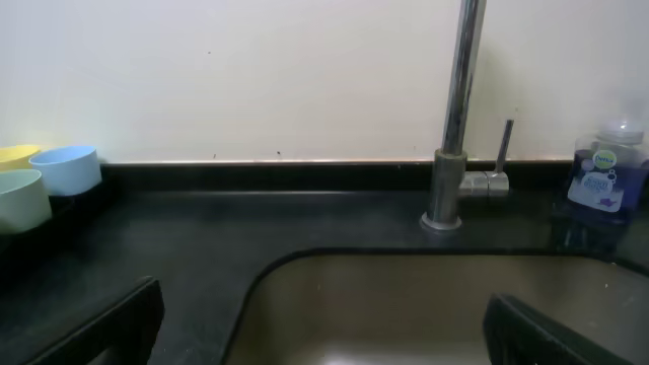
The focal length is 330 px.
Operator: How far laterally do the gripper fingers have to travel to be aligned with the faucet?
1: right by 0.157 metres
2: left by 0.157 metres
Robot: 1
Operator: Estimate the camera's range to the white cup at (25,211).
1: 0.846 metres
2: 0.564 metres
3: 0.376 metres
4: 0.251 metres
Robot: 3
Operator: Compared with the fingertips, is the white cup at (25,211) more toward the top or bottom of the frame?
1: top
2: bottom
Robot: 1
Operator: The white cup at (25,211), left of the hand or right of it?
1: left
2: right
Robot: 1
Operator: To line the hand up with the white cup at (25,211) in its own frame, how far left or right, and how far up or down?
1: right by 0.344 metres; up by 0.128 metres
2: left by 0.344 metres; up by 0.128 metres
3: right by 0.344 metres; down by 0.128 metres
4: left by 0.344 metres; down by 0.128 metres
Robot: 4
